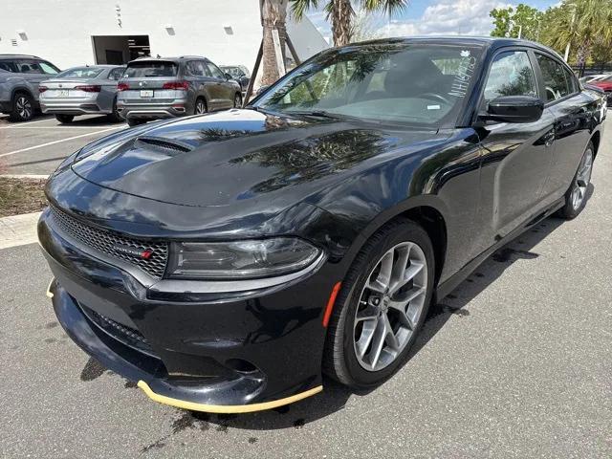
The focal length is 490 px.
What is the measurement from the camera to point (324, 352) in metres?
2.05

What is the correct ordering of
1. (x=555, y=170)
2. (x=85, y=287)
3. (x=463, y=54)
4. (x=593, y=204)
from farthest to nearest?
(x=593, y=204) → (x=555, y=170) → (x=463, y=54) → (x=85, y=287)

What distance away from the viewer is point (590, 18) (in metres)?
31.0

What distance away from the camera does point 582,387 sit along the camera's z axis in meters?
2.40

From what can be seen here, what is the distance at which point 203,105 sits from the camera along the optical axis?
11.6m

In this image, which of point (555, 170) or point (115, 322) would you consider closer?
point (115, 322)

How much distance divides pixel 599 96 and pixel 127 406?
5389mm

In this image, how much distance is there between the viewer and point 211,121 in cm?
299

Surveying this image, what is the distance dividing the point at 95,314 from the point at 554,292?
9.58ft

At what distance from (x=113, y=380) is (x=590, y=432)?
7.26 ft

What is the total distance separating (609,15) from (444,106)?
34.5 metres

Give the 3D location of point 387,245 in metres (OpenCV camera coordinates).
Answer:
(0.35, 0.07, 2.13)

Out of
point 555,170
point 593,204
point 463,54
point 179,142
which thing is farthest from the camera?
point 593,204

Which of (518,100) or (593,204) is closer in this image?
(518,100)

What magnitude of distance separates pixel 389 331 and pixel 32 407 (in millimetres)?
1715

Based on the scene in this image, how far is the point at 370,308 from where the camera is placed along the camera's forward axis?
225cm

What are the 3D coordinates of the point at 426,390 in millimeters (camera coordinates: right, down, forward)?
(582, 781, 2385)

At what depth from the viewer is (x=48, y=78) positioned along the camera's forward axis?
13.0 meters

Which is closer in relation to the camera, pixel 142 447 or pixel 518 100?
pixel 142 447

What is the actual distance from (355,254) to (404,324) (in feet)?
2.47

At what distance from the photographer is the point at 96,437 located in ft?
6.87

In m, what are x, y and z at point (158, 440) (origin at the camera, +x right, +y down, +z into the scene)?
(-0.62, 0.89, 2.08)

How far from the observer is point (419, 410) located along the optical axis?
225cm
